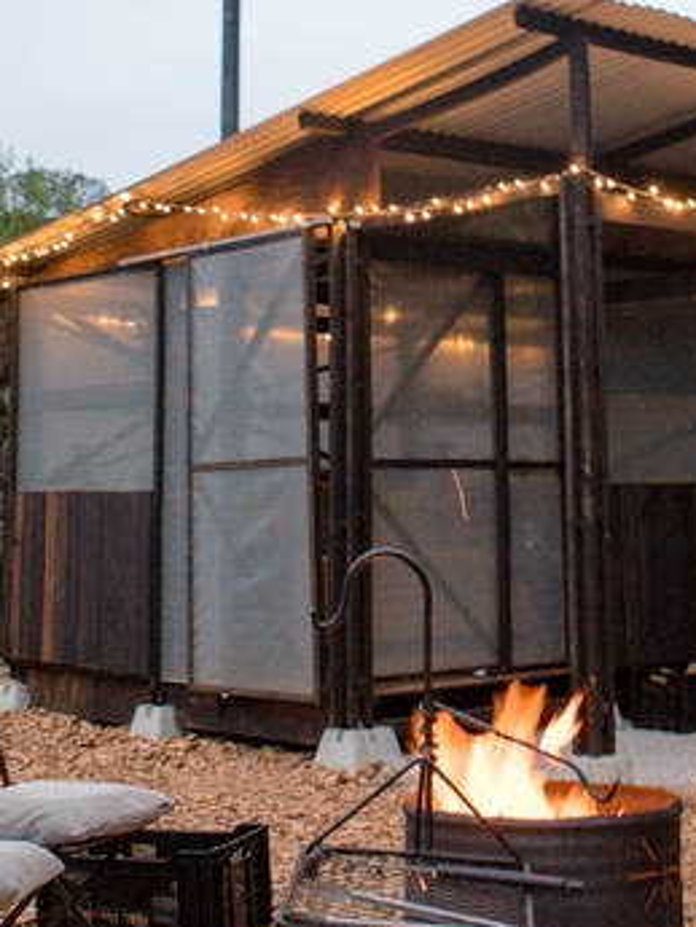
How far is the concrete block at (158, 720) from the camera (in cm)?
771.5
